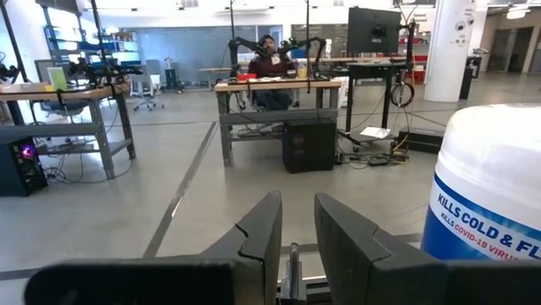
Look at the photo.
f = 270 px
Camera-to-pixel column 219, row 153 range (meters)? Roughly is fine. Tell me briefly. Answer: Looking through the camera, pixel column 219, row 153 is about 2.7 meters away.
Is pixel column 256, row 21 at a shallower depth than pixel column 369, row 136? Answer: no
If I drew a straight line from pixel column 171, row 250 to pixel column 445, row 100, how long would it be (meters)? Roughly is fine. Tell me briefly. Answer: The Euclidean distance from pixel column 171, row 250 to pixel column 445, row 100 measures 4.1 meters.
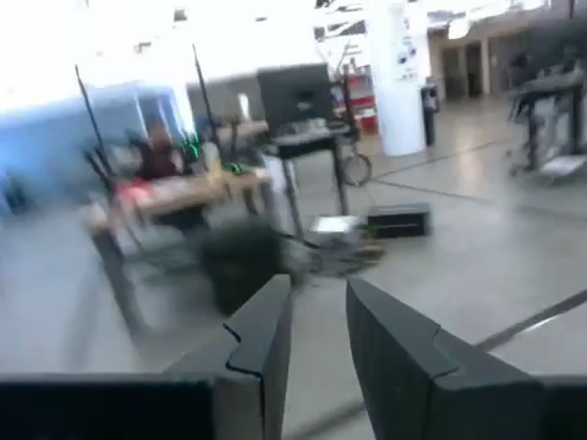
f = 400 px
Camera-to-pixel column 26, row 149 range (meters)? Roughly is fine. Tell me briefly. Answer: Looking through the camera, pixel column 26, row 149 is about 4.1 meters away.
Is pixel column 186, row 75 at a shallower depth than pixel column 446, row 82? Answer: yes
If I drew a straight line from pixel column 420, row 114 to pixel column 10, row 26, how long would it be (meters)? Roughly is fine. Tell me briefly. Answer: The Euclidean distance from pixel column 420, row 114 to pixel column 10, row 26 measures 4.4 meters.
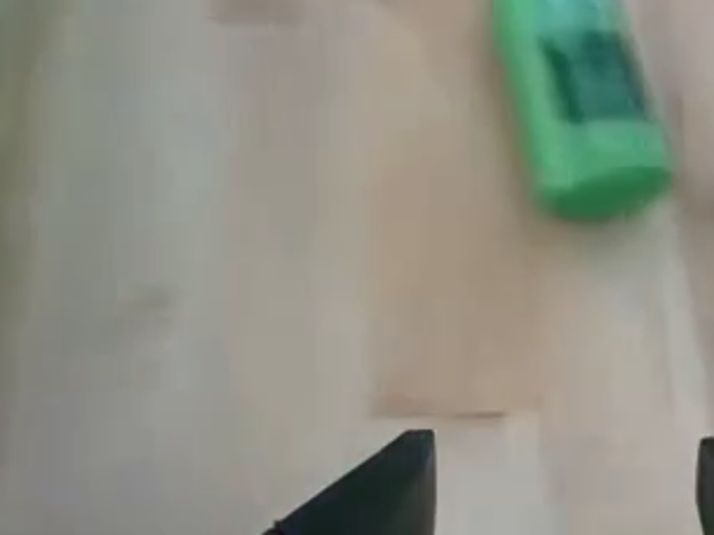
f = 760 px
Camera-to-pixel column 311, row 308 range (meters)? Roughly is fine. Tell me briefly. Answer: Looking through the camera, pixel column 311, row 308 is about 0.2 meters away.
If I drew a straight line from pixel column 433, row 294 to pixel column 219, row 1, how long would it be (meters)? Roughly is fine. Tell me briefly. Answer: The Euclidean distance from pixel column 433, row 294 to pixel column 219, row 1 measures 0.1 meters.
